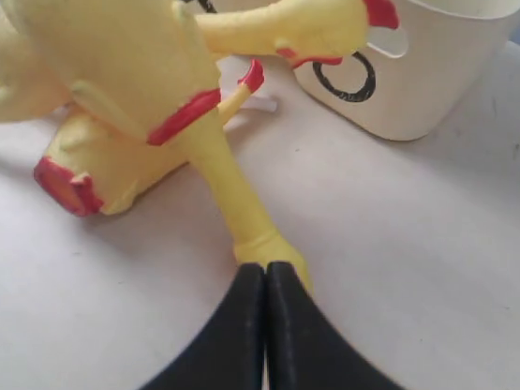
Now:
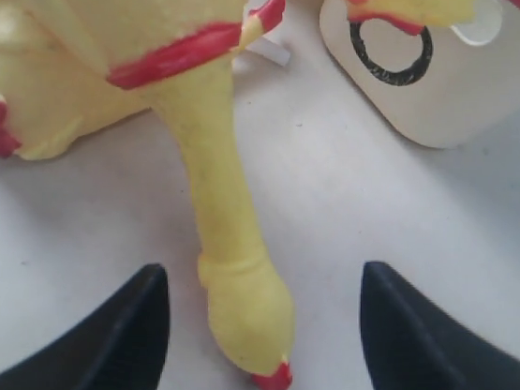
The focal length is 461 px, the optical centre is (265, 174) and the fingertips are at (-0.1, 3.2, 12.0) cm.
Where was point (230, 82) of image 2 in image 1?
[220, 125]
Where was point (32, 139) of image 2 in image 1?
[109, 198]
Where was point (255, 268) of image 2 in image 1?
[270, 240]
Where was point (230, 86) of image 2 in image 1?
[221, 127]
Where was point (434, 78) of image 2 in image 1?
[384, 88]
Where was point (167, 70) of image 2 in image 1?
[179, 127]
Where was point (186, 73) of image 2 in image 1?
[191, 125]
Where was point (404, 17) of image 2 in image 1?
[324, 56]
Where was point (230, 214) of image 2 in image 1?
[243, 207]
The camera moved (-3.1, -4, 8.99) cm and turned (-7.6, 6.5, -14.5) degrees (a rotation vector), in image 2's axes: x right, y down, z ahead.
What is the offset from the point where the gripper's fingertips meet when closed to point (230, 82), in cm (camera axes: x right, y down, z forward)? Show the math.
In image 1: (220, 125)
Lens distortion: small
With the camera's turn undone = (220, 125) rotated by (7.6, -6.5, 14.5) degrees = (187, 44)
Disparity in x = 187 - 230 = -43 px
Pixels from centre = 187 - 265 = -78 px
Depth = (focal length × move right - pixels from centre × move ahead) / disparity = (461 × (-3.1) - (-78) × 8.99) / (-43) = (-1429.1 - (-701.22)) / (-43) = -727.88 / (-43) = 16.9 cm
Right of the camera = (x - centre x) × depth / focal length = (230 - 265) × 16.9 / 461 = -1.3 cm
Down from the camera = (y - centre y) × depth / focal length = (82 - 174) × 16.9 / 461 = -3.4 cm
From the fingertips = (right, down, depth) - fingertips = (-1.3, -3.4, 16.9) - (-0.1, 3.2, 12.0) = (-1.2, -6.6, 4.9) cm
Between the fingers? no
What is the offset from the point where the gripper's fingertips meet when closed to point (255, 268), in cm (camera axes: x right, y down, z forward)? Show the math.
In image 1: (270, 240)
Lens distortion: small
With the camera's turn undone = (270, 240) rotated by (7.6, -6.5, 14.5) degrees = (209, 172)
Disparity in y = 172 - 268 = -96 px
Pixels from centre = 172 - 174 = -2 px
Depth = (focal length × move down - pixels from centre × move ahead) / disparity = (461 × (-4) - (-2) × 8.99) / (-96) = (-1844 - (-17.98)) / (-96) = -1826.02 / (-96) = 19.0 cm
Right of the camera = (x - centre x) × depth / focal length = (255 - 265) × 19.0 / 461 = -0.4 cm
Down from the camera = (y - centre y) × depth / focal length = (268 - 174) × 19.0 / 461 = 3.9 cm
From the fingertips = (right, down, depth) - fingertips = (-0.4, 3.9, 19.0) - (-0.1, 3.2, 12.0) = (-0.3, 0.7, 7.0) cm
Between the fingers? no
